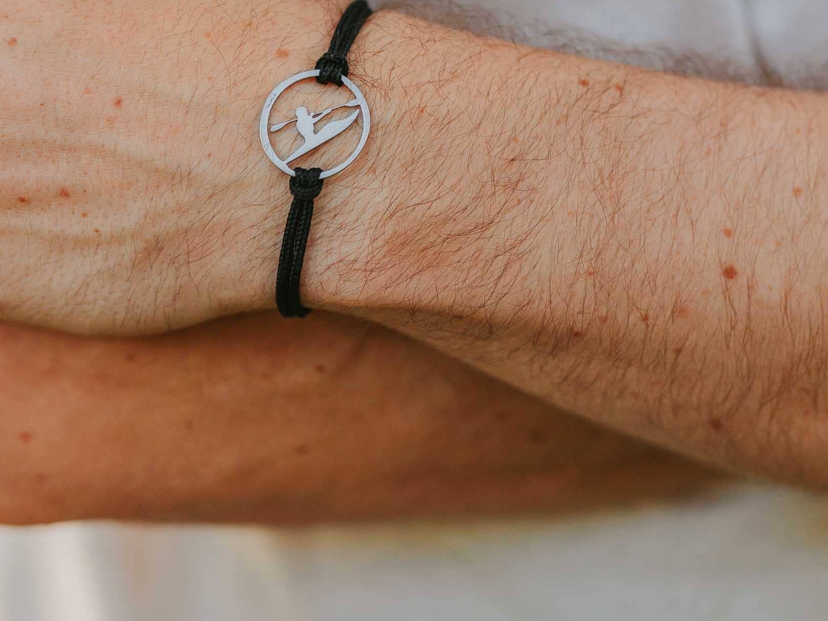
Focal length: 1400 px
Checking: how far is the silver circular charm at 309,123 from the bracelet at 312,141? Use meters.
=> Straight line: 0.004m.
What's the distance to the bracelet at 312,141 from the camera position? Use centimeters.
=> Estimated at 27.8cm.
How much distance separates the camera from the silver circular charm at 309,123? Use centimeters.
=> 27.8cm from the camera.
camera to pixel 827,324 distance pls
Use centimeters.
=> It's about 26.9cm away.
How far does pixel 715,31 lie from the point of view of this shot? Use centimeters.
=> Roughly 33.1cm from the viewpoint.
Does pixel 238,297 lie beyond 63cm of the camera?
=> No
